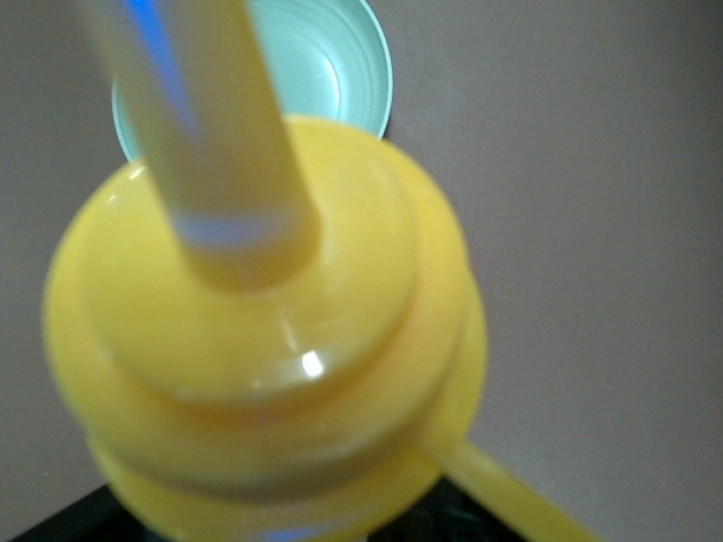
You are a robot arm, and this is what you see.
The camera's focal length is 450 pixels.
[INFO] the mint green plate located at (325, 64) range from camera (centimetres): 32.8
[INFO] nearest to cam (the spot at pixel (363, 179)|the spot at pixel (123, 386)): spot at pixel (123, 386)
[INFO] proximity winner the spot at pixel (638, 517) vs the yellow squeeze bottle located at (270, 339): yellow squeeze bottle located at (270, 339)
